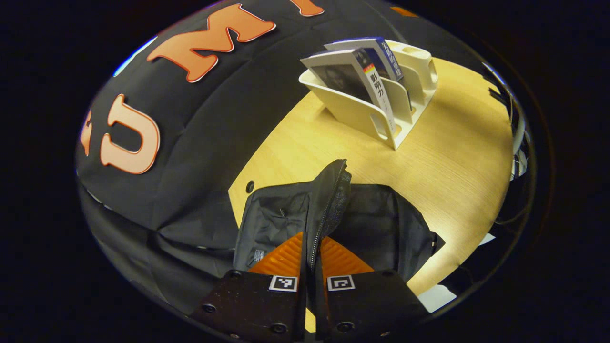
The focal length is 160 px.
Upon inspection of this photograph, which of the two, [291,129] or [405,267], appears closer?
[405,267]

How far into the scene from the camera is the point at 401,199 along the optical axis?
0.22 metres

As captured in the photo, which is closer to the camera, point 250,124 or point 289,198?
point 289,198

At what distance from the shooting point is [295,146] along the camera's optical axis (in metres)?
0.50

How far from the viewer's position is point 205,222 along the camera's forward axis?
26.74 inches

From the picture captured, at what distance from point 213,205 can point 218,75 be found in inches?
25.99

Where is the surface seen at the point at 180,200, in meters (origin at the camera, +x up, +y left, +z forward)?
(-0.136, 0.568, 0.517)

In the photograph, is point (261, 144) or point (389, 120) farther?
point (261, 144)

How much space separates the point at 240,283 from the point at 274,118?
634 millimetres

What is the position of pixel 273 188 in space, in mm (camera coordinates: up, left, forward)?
(-42, 84, 401)

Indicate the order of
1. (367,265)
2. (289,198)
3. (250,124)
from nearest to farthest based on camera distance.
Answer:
(367,265) → (289,198) → (250,124)

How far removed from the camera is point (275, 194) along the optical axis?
38.7 cm

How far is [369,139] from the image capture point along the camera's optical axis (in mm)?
350

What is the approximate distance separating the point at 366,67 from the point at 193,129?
0.53m

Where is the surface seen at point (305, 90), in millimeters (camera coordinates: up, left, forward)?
(418, -3, 571)

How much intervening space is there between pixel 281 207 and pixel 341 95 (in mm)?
309

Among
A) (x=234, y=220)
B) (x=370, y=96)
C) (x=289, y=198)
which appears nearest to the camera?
(x=370, y=96)

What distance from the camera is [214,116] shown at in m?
0.42

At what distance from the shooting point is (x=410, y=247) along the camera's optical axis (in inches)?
6.92

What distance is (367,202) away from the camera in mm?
256

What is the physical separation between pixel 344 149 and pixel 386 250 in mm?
286

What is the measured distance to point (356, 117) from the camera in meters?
0.31

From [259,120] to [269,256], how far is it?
0.57m
